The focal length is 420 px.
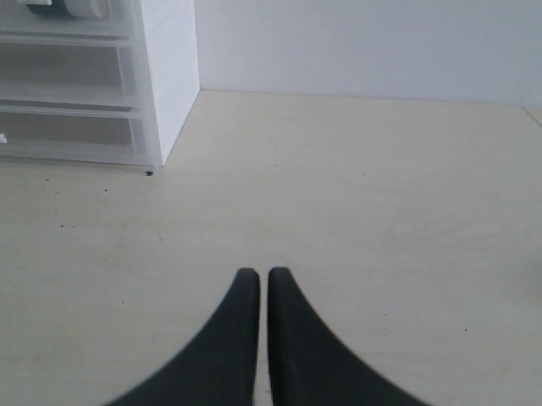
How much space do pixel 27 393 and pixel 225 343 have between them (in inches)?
10.30

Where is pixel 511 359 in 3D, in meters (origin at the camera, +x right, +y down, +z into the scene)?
(0.171, 0.123, 0.299)

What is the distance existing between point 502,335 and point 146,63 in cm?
39.1

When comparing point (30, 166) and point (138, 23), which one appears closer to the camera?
point (138, 23)

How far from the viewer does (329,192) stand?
1.506 ft

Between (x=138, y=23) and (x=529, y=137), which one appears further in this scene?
(x=529, y=137)

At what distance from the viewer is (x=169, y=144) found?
0.514 meters

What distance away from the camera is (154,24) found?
0.427m

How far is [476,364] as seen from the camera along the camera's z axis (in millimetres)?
294

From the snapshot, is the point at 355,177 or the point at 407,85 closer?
the point at 355,177

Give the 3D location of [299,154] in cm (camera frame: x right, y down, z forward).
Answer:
(3.7, -4.0, 52.3)

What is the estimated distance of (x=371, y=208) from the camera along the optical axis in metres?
0.437

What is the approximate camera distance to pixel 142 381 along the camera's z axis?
0.911 feet

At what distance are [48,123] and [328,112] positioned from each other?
372 mm

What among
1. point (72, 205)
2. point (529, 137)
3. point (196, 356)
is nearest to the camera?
point (196, 356)

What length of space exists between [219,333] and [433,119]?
604 millimetres

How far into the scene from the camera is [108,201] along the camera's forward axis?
1.420 feet

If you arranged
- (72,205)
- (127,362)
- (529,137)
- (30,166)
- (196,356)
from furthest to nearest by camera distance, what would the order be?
1. (529,137)
2. (30,166)
3. (72,205)
4. (127,362)
5. (196,356)

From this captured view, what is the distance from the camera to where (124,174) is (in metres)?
0.474

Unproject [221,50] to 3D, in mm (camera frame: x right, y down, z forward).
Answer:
(-74, -208, 641)

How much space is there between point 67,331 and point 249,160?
273 mm

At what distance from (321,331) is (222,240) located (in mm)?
311

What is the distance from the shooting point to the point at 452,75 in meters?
0.640
